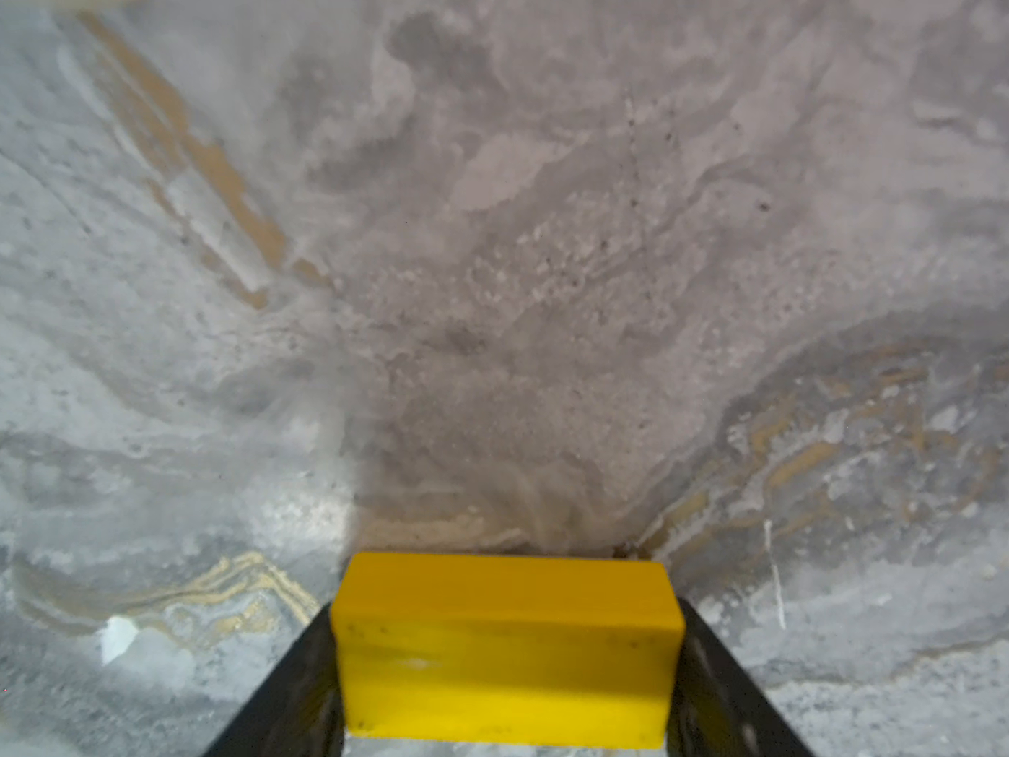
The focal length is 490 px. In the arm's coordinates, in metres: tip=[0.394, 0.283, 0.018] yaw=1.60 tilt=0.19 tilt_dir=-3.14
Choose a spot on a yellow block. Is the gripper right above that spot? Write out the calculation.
Yellow block: at (507, 649)
Spot straight below the gripper: (512, 632)
Offset right in the image ≈ -0.001 m
Offset up in the image ≈ 0.011 m, after correcting for the viewing angle (in raw pixels, the point is below the landing spot)
Image right, in the arm's axes = (cos(yaw), sin(yaw)) = (cos(1.60), sin(1.60)) = (-0.029, 1.000)
Image up, in the arm's axes = (-sin(yaw), cos(yaw)) = (-1.000, -0.029)
Move = offset right * image right + offset up * image up = -0.001 * (-0.029, 1.000) + 0.011 * (-1.000, -0.029) = (-0.011, -0.001) m
New position = tip + move = (0.394, 0.283) + (-0.011, -0.001) = (0.383, 0.282) m
Length of the move = sqrt((-0.011)^2 + (-0.001)^2) = 0.011 m
Lined up (within 0.02 m)? 0.011 < 0.02, so yes
